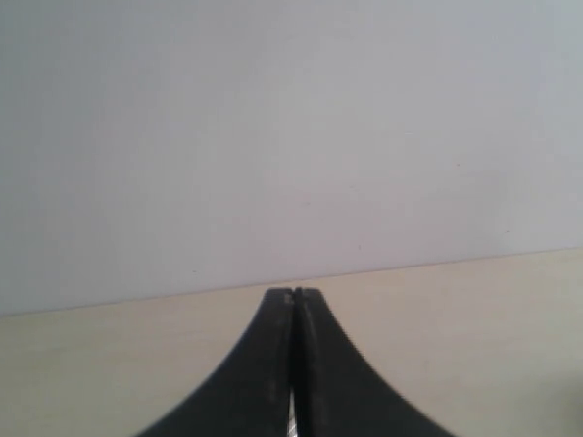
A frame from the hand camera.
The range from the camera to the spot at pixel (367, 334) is 0.608 m.
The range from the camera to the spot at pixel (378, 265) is 0.748 m.
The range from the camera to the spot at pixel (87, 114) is 0.582 m.
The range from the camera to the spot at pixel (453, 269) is 0.748 m.
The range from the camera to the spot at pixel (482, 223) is 0.746 m.
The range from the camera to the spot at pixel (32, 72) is 0.552 m.
